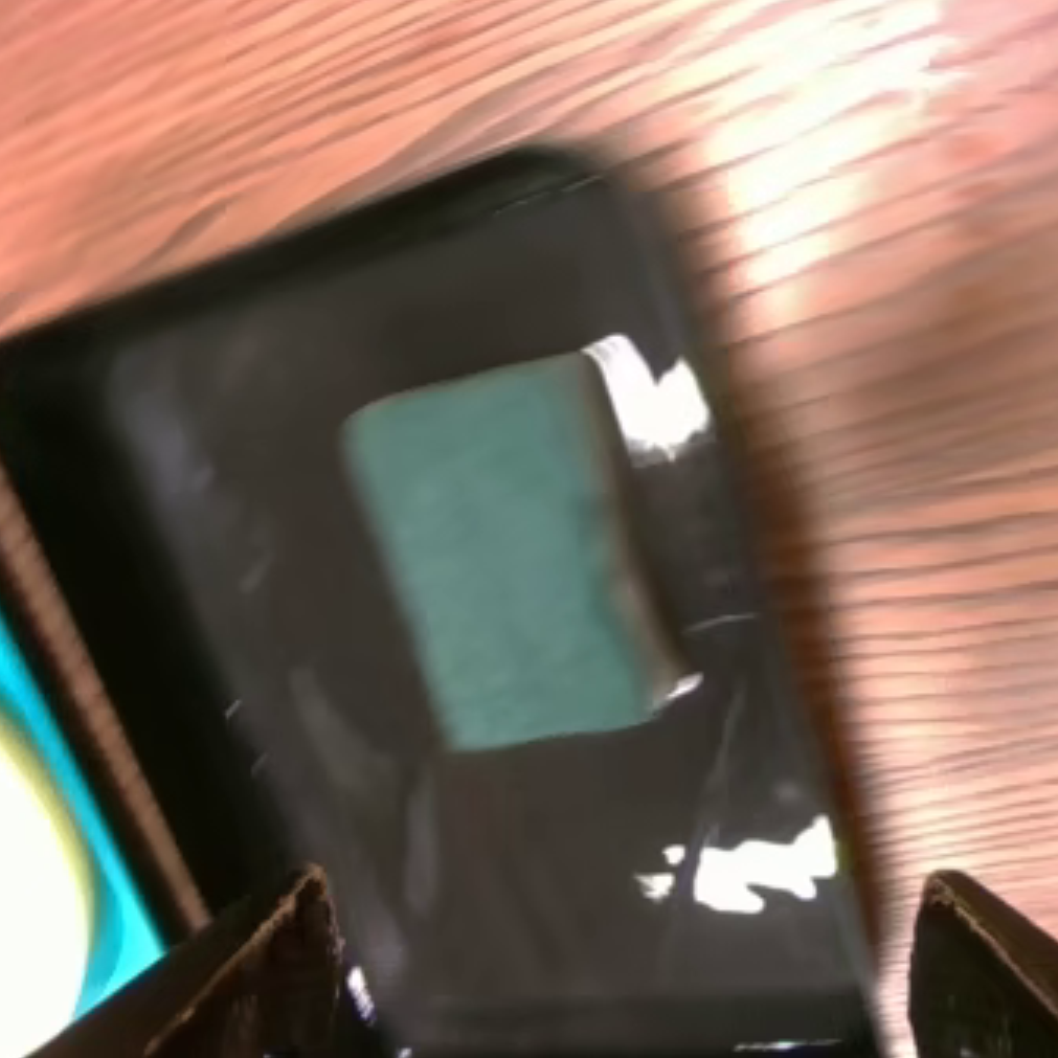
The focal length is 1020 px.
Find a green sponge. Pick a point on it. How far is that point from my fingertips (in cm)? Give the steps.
Where the fingertips would meet: pixel (616, 925), depth ≈ 9.5 cm
Green sponge: pixel (478, 450), depth ≈ 23.3 cm
Forward = object depth − fingertip depth = 23.3 − 9.5 = 13.8 cm
Right of the fingertips ≈ -3.2 cm
Down from the fingertips ≈ -5.8 cm
Straight-line distance = √(forward² + right² + down²) = √(13.8² + (-3.2)² + (-5.8)²) = 15.3 cm
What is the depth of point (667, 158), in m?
0.235
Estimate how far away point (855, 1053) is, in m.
0.300
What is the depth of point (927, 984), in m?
0.091
